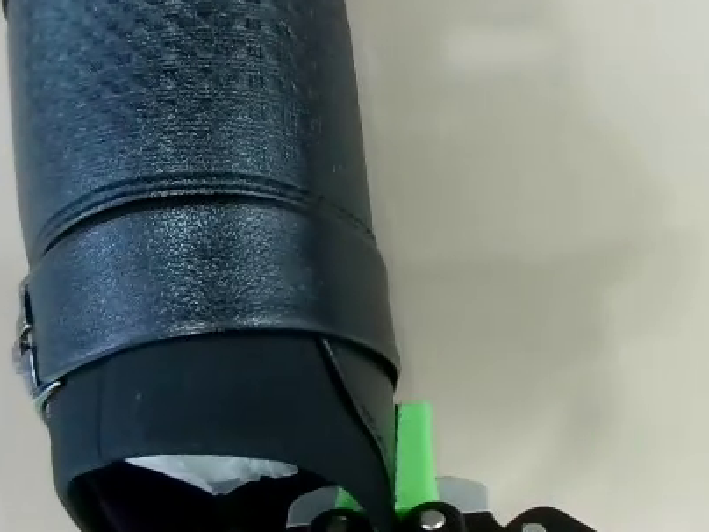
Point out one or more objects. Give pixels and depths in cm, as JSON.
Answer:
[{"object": "black shiny leather dress shoe", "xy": [190, 151], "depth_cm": 10.1}, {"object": "tan table", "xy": [662, 99], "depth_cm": 16.9}]

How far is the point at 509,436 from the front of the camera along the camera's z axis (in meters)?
0.208

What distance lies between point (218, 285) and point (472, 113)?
0.335ft

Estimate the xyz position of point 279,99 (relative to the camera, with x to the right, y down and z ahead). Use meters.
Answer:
(-0.013, -0.030, 0.110)

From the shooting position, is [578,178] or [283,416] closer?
[283,416]

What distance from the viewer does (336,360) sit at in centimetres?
10.2

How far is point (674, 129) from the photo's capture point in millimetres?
173

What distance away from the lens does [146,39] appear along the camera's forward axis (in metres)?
0.104

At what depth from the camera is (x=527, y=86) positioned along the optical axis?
0.168 metres

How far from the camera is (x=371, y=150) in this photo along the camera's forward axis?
173 millimetres

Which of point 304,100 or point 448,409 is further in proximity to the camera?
point 448,409

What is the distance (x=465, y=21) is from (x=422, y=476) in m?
0.116

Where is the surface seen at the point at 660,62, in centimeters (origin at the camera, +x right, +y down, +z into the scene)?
(8.9, -6.0, 16.6)

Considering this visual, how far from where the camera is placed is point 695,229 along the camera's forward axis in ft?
0.603

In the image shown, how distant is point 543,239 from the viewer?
0.602 feet

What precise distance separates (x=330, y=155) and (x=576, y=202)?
96mm

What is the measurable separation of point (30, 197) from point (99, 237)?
23 mm

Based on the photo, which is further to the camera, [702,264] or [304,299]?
[702,264]
